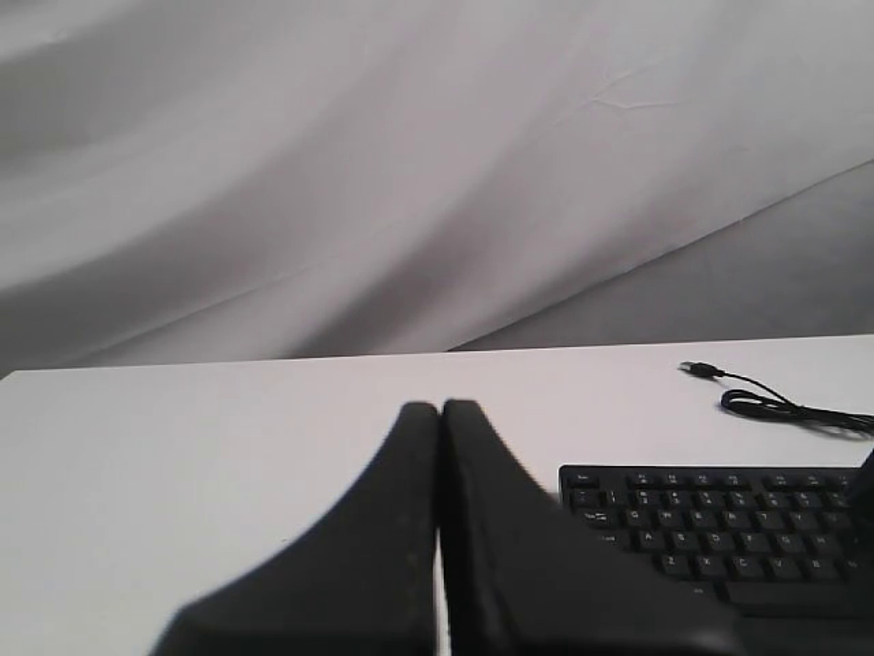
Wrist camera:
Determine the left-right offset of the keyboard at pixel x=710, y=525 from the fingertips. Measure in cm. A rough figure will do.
My estimate is 13 cm right.

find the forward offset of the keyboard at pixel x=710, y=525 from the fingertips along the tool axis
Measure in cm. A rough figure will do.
That'd be 17 cm.

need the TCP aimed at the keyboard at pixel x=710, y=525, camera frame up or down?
That's a move down.

